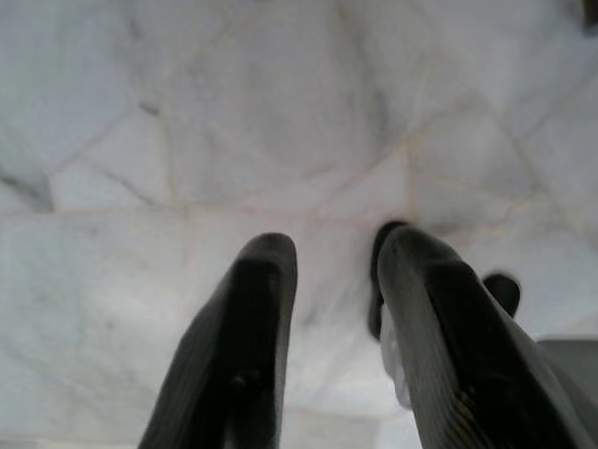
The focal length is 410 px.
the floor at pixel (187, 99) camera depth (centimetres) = 68.5
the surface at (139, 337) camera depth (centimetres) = 72.5
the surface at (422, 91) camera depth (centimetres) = 67.2
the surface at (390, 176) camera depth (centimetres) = 68.2
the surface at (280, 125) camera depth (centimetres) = 68.2
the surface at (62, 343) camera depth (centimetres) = 73.2
